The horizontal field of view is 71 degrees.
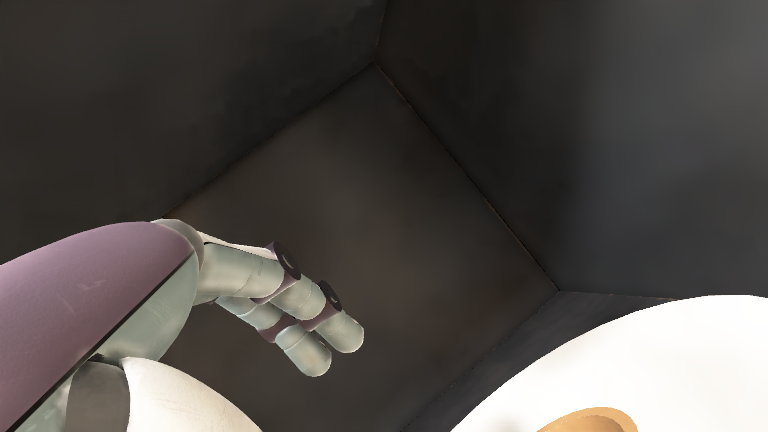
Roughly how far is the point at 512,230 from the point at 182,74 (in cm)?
48.9

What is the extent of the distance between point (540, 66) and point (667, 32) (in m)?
0.133

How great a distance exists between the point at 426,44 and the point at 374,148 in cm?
19.0

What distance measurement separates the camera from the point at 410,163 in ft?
2.445

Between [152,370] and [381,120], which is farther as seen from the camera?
[381,120]

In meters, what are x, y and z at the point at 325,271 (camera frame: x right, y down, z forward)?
(-0.078, 0.074, 0.718)

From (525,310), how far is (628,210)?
30.1 centimetres

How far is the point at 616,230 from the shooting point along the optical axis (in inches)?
20.14

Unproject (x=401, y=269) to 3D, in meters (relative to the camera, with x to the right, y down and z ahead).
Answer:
(0.024, 0.072, 0.728)

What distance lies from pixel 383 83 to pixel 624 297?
16.28 inches

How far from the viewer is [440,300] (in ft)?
2.392

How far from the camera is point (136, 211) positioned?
0.618 m

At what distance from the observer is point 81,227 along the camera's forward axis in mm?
547

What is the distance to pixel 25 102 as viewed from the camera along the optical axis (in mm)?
323

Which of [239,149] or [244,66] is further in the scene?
[239,149]

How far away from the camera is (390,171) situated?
74.1 cm

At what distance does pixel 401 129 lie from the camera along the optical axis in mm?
749

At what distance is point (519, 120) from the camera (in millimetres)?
527

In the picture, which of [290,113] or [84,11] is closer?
[84,11]

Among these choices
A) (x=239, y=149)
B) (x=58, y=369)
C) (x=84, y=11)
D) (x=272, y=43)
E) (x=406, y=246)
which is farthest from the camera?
(x=406, y=246)

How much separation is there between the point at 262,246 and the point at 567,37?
1.536 ft

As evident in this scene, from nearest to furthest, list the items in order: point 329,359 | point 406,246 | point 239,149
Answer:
point 329,359
point 239,149
point 406,246

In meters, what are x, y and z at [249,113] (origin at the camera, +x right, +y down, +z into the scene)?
(-0.148, -0.113, 0.597)
